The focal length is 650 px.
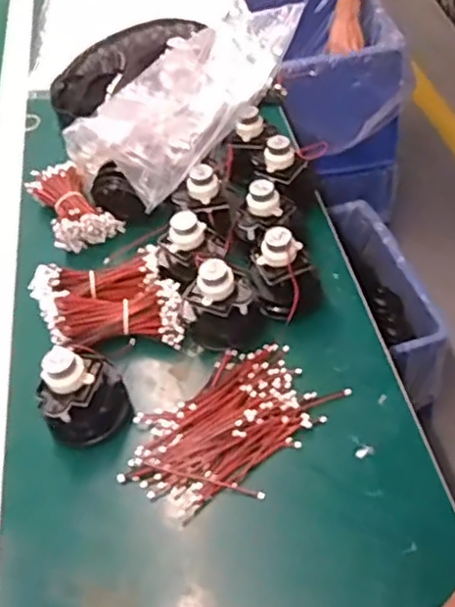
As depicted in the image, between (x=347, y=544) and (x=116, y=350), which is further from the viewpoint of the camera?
(x=116, y=350)

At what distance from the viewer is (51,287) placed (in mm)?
635

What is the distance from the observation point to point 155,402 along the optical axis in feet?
1.92

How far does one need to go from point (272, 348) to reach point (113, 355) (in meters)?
0.15

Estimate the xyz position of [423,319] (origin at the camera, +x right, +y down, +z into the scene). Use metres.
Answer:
(0.371, 0.030, 1.209)

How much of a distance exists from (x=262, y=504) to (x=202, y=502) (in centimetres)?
4.8

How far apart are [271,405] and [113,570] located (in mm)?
174

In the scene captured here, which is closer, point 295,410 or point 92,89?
point 295,410

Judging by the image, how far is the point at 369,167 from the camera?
4.596 ft

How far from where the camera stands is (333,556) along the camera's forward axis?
474 millimetres

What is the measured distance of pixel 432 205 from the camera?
1756mm

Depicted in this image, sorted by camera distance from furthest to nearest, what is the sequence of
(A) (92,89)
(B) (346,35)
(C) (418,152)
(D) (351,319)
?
(C) (418,152) → (B) (346,35) → (A) (92,89) → (D) (351,319)

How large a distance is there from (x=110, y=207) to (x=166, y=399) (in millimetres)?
240

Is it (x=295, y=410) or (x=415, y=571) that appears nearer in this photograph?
(x=415, y=571)

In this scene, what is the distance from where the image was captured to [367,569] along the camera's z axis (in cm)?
46.3

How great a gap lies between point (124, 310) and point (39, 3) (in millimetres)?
726

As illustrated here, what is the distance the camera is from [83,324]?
61.1 centimetres

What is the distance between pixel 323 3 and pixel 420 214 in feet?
2.01

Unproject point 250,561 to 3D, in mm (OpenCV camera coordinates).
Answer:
(18, 190, 490)

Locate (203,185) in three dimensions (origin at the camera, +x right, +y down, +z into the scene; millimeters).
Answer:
(-24, -120, 660)

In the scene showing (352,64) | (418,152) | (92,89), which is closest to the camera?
(92,89)

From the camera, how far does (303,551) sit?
48.2cm

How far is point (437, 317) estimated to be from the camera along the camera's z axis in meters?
1.12
